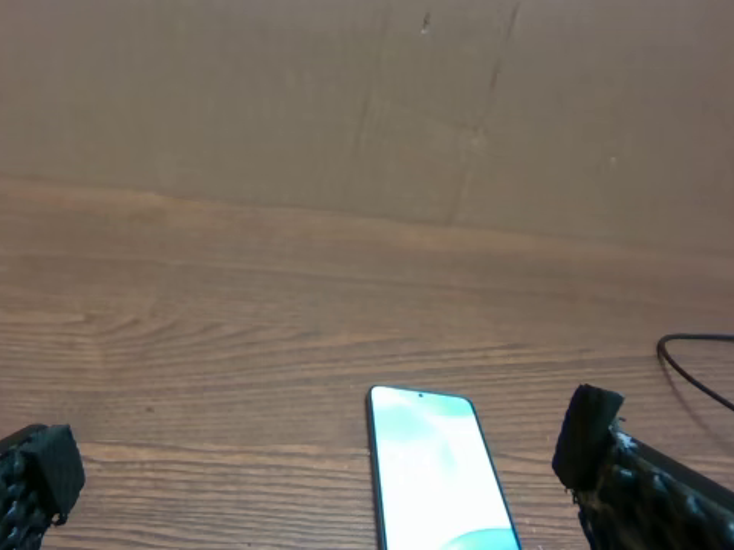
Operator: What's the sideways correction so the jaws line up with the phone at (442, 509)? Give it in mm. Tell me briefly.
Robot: 78 millimeters to the right.
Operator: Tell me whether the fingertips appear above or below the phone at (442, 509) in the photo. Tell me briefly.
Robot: The fingertips appear above the phone at (442, 509) in the photo.
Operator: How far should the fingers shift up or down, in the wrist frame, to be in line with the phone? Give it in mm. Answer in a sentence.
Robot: You need 164 millimeters down.
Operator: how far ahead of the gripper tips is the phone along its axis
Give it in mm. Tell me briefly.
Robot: 118 millimeters along the approach axis.
